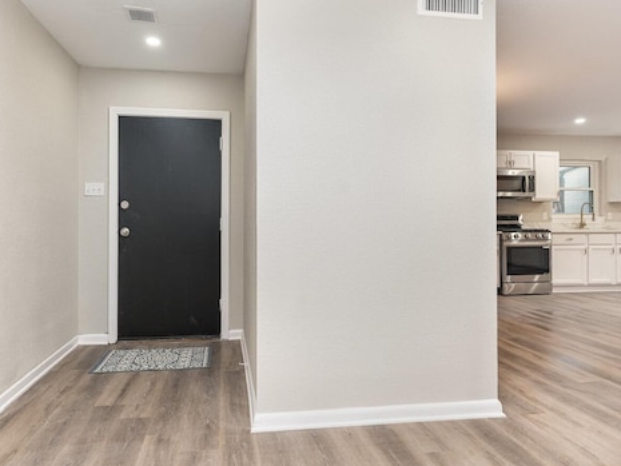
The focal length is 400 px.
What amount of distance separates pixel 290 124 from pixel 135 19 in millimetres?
1400

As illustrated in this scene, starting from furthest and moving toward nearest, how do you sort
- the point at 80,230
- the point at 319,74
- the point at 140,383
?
the point at 80,230 > the point at 140,383 > the point at 319,74

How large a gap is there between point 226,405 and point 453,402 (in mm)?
1189

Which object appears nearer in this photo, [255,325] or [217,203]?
[255,325]

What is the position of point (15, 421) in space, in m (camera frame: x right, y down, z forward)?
(-1.48, 0.94, 1.94)

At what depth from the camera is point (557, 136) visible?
6.45m

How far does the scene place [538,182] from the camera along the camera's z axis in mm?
5965

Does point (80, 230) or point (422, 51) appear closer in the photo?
point (422, 51)

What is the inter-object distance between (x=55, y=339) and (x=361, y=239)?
90.9 inches

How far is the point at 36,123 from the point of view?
2.42 m

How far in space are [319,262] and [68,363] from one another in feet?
6.82

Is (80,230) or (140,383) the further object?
(80,230)

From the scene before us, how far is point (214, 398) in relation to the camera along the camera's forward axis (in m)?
2.26

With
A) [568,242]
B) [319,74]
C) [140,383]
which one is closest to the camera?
[319,74]

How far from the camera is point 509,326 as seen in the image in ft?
13.0

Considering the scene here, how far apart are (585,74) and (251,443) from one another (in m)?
4.09

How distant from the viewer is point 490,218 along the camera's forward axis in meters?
2.19

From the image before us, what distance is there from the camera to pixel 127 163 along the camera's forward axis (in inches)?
128

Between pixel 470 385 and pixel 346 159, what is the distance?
1.33 m

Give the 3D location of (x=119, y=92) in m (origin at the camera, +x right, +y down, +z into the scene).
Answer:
(-1.61, -1.18, 3.24)

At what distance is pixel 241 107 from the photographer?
3446 millimetres

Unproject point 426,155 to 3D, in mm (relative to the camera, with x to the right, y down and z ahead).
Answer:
(588, -398, 2094)

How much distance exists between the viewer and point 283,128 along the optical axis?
1.92 metres
